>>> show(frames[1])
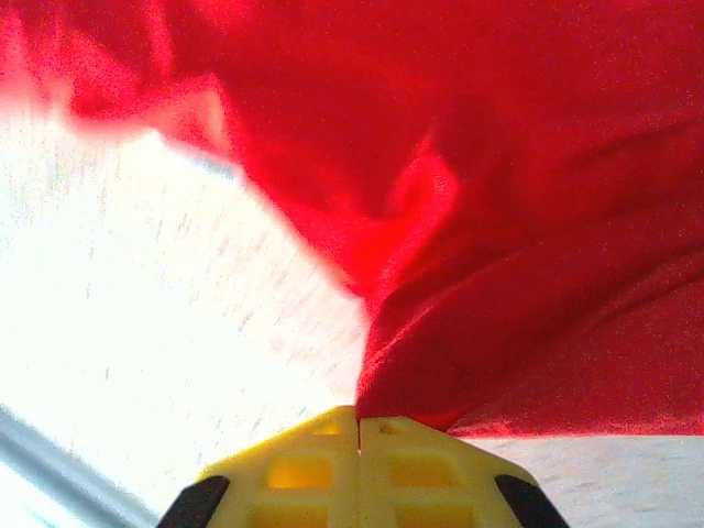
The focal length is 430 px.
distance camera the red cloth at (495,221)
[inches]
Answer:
8.3 inches
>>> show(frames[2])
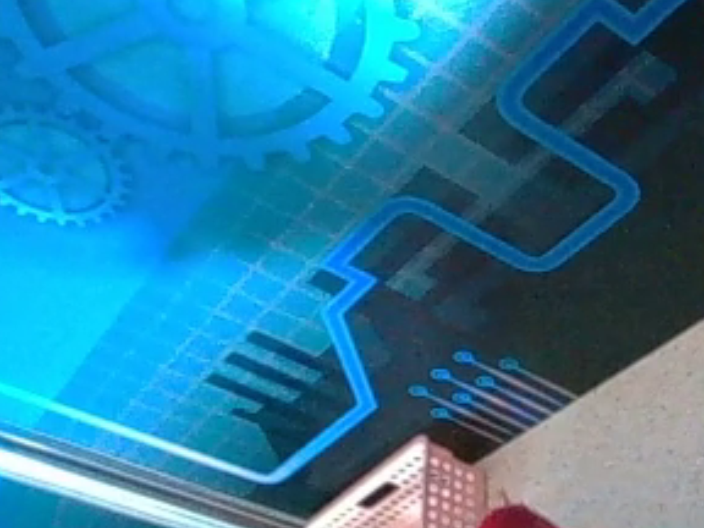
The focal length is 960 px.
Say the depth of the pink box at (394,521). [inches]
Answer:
42.2 inches
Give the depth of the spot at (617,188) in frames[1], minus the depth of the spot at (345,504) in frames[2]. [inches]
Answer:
-34.5 inches
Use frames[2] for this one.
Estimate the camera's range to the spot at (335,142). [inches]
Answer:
27.6 inches
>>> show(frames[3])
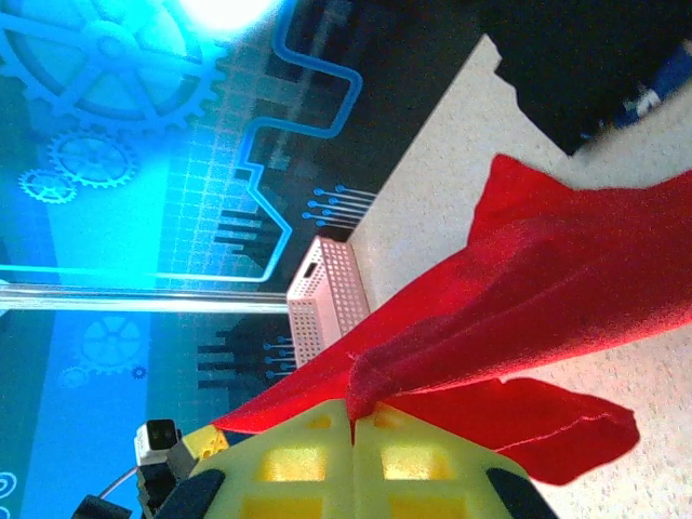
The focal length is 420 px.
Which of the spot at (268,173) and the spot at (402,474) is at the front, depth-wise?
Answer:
the spot at (402,474)
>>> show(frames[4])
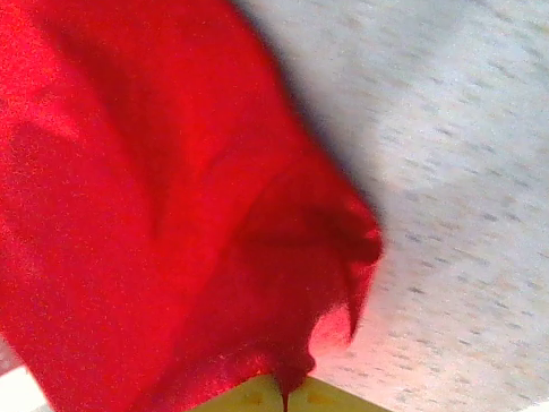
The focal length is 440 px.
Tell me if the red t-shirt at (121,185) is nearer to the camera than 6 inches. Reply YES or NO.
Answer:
NO
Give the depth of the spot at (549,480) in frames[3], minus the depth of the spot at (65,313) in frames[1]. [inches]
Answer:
7.6 inches
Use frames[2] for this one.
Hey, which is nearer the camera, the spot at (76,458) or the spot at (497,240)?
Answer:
the spot at (497,240)
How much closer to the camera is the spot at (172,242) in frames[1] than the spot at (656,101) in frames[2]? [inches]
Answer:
14.7 inches
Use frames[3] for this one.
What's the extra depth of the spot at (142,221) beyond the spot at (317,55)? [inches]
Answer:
8.5 inches
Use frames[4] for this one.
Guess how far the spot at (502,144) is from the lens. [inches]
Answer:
5.6 inches
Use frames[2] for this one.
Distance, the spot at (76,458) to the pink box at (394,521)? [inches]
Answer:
13.9 inches
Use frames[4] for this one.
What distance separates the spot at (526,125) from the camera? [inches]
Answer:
5.4 inches
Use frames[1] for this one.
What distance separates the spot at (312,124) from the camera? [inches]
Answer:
9.1 inches
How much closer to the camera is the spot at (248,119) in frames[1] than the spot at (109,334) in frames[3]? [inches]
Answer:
28.0 inches
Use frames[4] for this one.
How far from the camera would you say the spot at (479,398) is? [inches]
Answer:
6.8 inches
